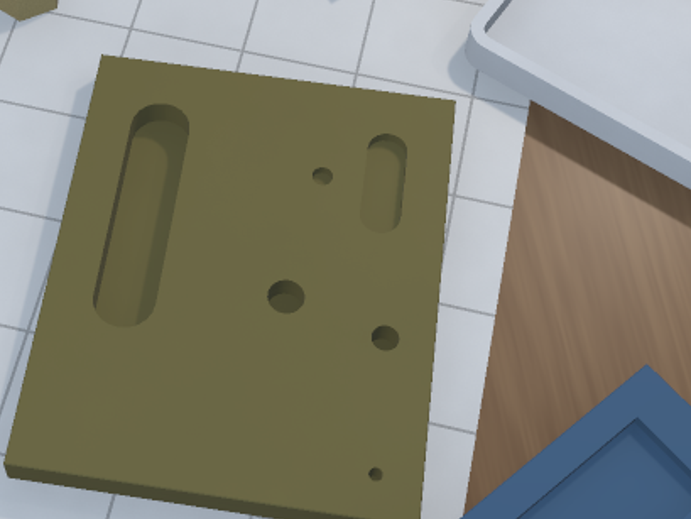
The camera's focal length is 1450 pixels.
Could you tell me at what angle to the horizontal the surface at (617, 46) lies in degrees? 0
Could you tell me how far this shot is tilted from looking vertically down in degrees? 29
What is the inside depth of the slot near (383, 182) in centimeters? 0.5
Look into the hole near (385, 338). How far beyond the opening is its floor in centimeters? 1.3
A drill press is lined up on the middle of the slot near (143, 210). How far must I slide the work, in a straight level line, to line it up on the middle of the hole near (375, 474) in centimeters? 14.7
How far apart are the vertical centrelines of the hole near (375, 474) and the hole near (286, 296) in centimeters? 8.2
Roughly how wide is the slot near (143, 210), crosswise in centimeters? 2.6
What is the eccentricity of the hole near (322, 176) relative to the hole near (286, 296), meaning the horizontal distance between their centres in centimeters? 6.0
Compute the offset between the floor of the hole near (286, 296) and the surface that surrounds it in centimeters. 1.2
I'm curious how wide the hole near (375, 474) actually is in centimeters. 0.5
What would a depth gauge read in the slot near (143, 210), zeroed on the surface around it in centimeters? 1.3
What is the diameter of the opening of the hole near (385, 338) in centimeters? 1.1
